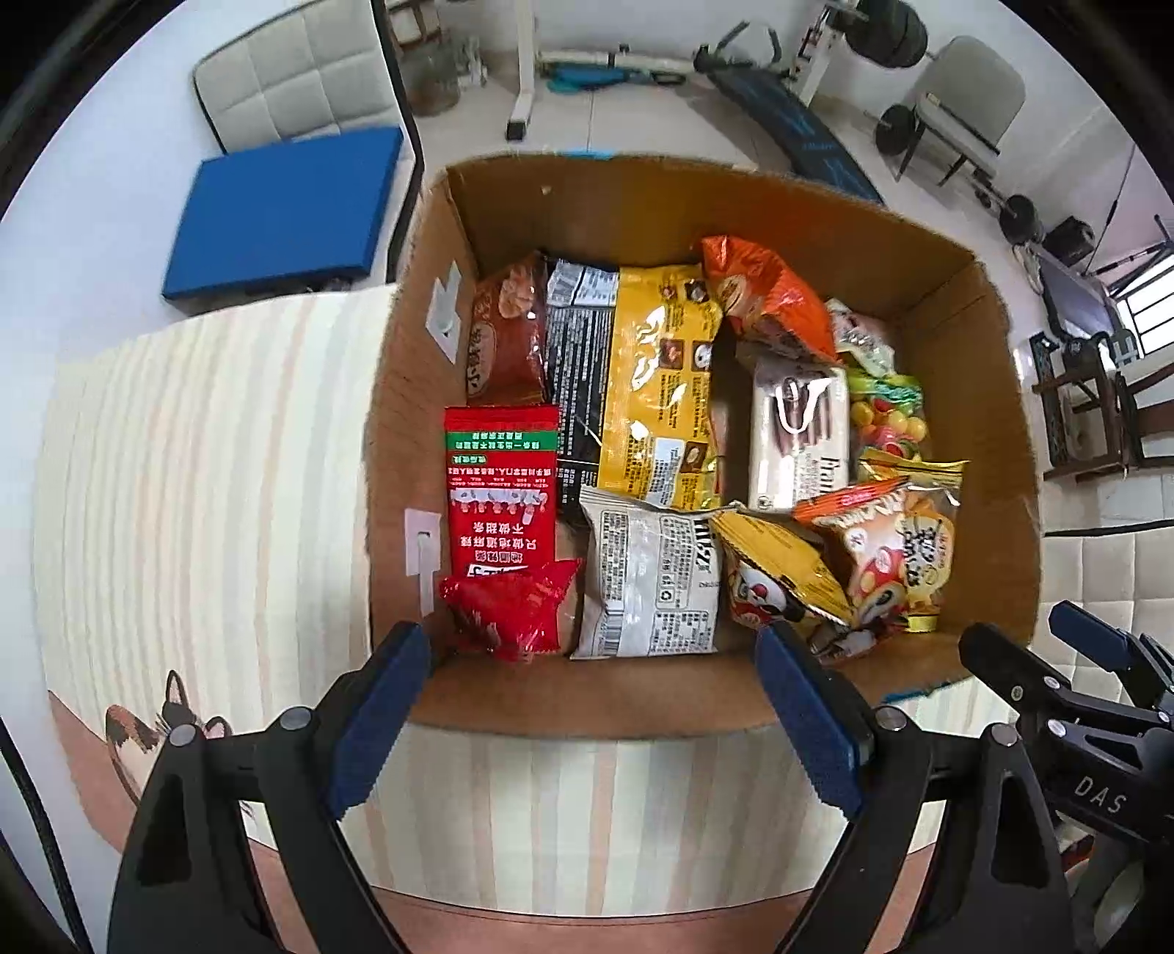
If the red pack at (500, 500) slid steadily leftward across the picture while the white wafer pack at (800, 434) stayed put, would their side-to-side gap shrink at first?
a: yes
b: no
b
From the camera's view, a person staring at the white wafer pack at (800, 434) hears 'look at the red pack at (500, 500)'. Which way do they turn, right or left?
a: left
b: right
a
